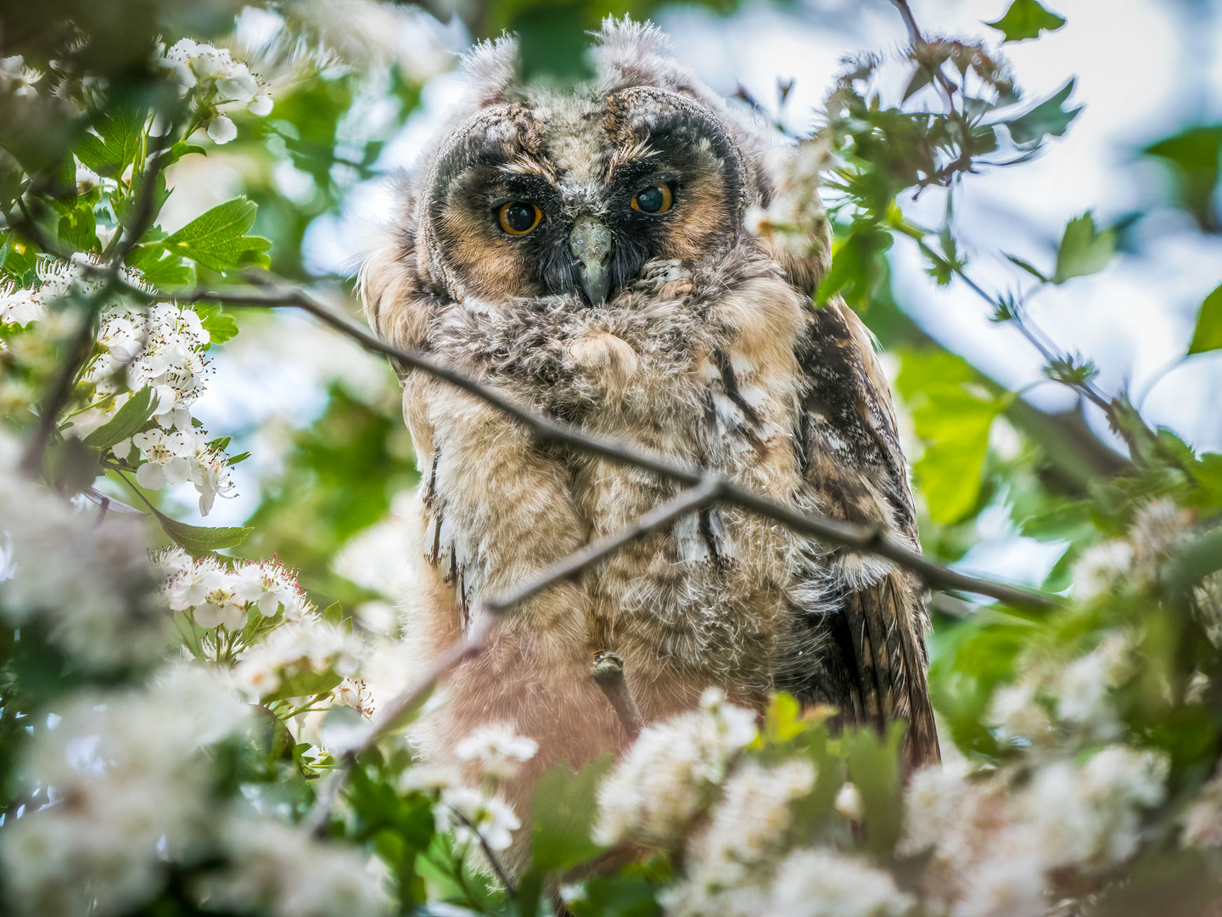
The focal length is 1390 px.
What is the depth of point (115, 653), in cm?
34.4
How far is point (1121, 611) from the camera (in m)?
0.390
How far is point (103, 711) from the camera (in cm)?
34.9
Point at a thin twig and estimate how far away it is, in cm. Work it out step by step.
Location: (644, 458)
Opposite edges: (151, 295), (1050, 604)
Span in the image = sqrt((1050 - 151)^2 + (604 - 295)^2) = 951 px
Physical span: about 27.0 cm
Distance from the camera = focal length * physical span / span in the image = 1390 * 27.0 / 951 = 39.5 cm
